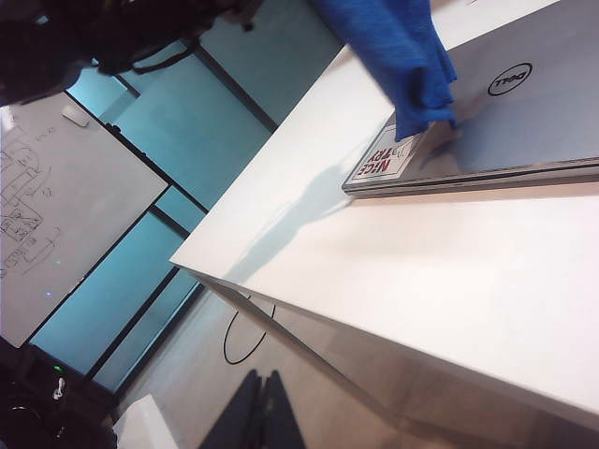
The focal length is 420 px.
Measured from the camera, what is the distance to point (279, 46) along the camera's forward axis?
3.276 metres

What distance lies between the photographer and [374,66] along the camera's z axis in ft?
1.042

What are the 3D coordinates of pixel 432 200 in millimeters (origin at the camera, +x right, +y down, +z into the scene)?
(111, -20, 371)

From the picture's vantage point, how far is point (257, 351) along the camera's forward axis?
6.097 ft

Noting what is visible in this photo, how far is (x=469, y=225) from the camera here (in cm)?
31.5

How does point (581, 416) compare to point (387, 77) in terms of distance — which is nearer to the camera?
point (581, 416)

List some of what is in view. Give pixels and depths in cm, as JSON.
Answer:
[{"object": "scribbled whiteboard", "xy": [56, 207], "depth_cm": 178.5}]

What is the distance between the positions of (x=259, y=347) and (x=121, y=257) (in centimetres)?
128.1

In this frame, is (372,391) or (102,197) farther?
(102,197)

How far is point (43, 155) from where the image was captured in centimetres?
174.7

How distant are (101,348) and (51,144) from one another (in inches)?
55.86

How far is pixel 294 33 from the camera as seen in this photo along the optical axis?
3337mm

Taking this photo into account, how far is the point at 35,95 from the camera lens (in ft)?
1.147

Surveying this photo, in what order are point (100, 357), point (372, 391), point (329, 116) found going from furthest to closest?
point (100, 357) > point (372, 391) > point (329, 116)

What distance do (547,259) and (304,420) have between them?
127.3 cm

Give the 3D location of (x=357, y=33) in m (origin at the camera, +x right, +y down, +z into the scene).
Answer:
(0.037, -0.135, 0.303)

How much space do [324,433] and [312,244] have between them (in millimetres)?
982

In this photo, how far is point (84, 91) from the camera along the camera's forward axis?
2.625 metres
